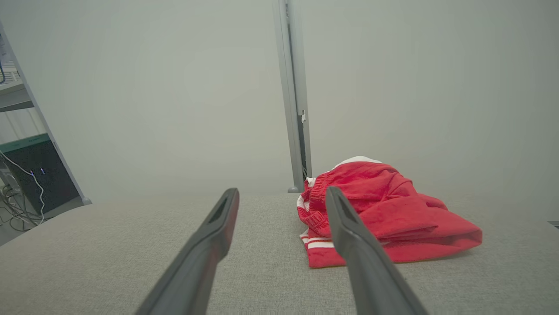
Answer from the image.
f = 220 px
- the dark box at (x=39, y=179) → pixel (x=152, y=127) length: 43.4 inches
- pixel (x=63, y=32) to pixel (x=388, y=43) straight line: 38.2 inches
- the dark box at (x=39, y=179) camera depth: 47.6 inches
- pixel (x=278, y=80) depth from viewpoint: 24.7 inches
